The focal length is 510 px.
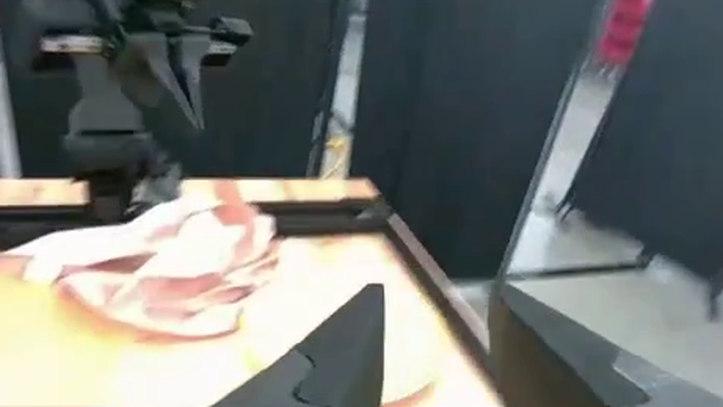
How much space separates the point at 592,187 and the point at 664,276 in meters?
0.639

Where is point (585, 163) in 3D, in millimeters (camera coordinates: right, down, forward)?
(1314, -234, 2903)

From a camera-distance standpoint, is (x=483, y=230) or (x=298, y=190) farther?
(x=483, y=230)

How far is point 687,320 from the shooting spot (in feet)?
7.183

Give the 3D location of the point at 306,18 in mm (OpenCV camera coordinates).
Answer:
(-148, -507, 1403)

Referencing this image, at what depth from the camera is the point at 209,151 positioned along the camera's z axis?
4.860 ft

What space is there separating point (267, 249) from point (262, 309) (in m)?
0.087

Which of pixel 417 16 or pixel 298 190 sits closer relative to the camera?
pixel 298 190

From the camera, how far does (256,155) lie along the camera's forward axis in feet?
5.039

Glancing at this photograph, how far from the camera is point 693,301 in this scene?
234.1 cm

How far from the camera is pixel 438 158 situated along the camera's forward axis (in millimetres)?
1805

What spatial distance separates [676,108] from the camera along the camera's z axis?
7.904ft

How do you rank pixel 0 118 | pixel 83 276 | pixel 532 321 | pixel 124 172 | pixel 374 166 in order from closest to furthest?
pixel 532 321 < pixel 83 276 < pixel 124 172 < pixel 0 118 < pixel 374 166

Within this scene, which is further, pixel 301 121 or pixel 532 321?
pixel 301 121

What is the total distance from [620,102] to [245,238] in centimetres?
261.4

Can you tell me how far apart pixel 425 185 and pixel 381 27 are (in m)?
0.586

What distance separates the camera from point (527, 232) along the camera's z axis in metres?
2.722

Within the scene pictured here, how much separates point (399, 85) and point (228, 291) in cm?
121.1

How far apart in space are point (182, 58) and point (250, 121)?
3.560 feet

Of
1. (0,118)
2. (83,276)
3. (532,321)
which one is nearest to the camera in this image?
(532,321)

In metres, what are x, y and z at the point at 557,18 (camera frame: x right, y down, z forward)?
(0.664, -0.628, 1.690)

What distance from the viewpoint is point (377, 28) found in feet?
5.016

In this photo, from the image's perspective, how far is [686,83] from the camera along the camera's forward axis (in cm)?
235.2
